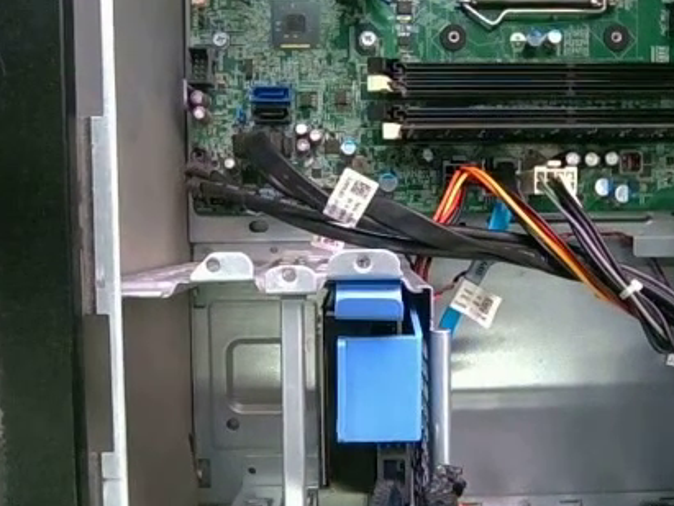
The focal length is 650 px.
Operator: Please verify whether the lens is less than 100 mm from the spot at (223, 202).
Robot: No.
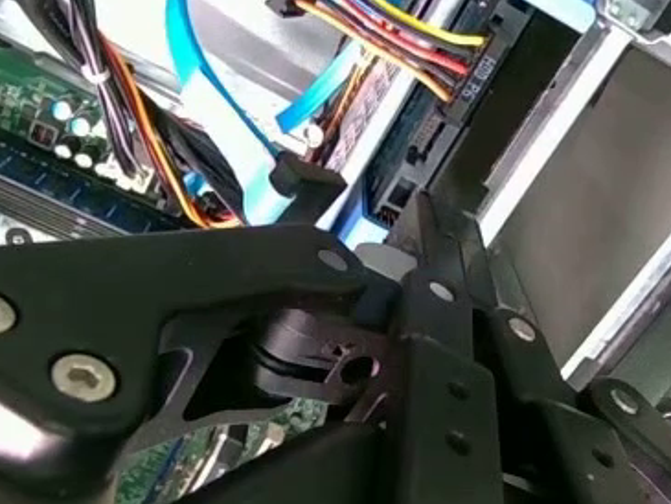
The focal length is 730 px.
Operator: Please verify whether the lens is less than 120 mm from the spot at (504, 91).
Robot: No.
